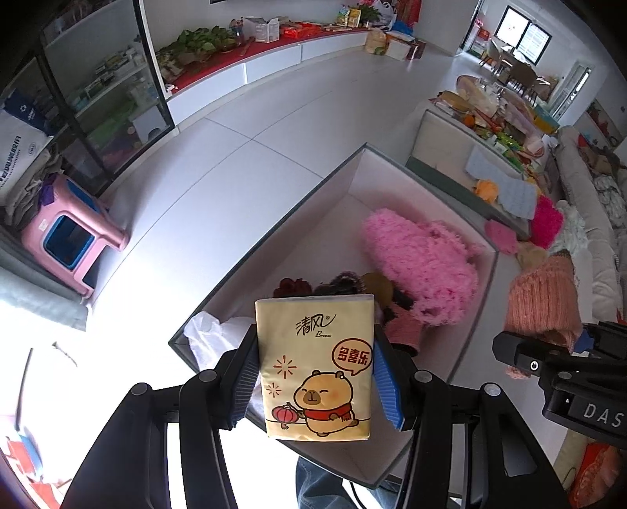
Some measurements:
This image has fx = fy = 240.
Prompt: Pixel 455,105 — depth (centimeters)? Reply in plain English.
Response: Looking through the camera, pixel 455,105 is about 55.7 centimeters away.

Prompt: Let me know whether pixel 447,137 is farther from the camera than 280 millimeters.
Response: yes

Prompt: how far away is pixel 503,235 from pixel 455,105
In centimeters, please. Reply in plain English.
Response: As the crow flies, pixel 455,105 to pixel 503,235 is 54.9 centimeters.

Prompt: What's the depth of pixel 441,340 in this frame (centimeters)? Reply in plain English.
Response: In this image, the depth of pixel 441,340 is roughly 22.1 centimeters.

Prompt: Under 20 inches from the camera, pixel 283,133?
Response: no

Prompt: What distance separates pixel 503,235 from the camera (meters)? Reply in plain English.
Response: The camera is separated from pixel 503,235 by 0.323 meters.

